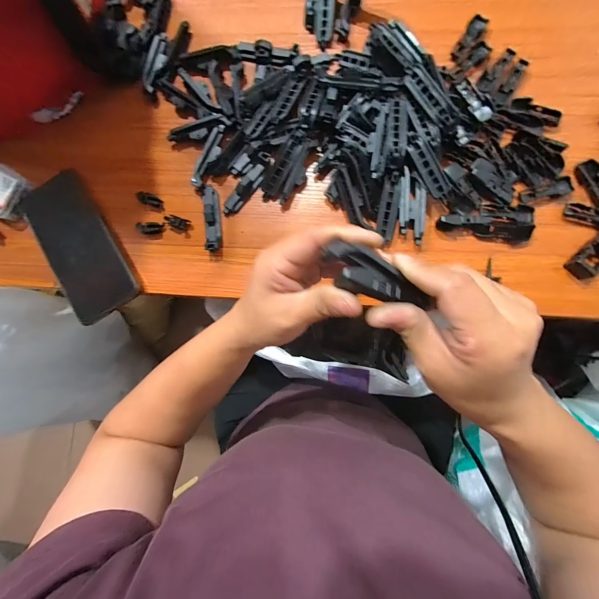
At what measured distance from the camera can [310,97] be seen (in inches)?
12.25

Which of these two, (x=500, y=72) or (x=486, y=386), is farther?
(x=500, y=72)

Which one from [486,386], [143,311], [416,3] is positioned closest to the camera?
[486,386]

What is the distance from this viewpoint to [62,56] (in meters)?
0.313

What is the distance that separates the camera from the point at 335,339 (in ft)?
1.436

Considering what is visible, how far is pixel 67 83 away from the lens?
1.111 ft

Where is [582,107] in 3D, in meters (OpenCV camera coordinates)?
(0.292, -0.198, 0.304)

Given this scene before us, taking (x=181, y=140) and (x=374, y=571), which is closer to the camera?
(x=374, y=571)

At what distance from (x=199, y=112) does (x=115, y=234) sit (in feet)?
0.542

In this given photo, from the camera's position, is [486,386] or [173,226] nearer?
[486,386]

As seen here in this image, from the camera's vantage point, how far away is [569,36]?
0.317 metres

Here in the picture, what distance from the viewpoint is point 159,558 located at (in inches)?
6.23

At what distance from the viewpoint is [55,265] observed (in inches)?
12.81

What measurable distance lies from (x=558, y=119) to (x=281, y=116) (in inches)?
11.00

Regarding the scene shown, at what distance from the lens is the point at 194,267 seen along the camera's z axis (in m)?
0.326

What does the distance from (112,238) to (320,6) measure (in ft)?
1.118

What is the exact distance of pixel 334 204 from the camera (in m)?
0.314

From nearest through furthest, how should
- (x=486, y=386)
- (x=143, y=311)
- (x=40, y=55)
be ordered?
(x=486, y=386)
(x=40, y=55)
(x=143, y=311)

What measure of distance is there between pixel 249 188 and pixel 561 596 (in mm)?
420

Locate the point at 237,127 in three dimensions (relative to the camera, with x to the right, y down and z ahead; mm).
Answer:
(-67, -187, 321)

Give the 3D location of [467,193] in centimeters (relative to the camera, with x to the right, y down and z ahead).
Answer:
(17.0, -10.7, 29.7)

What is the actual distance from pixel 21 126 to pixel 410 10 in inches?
18.83

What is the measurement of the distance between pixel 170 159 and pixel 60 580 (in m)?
0.362
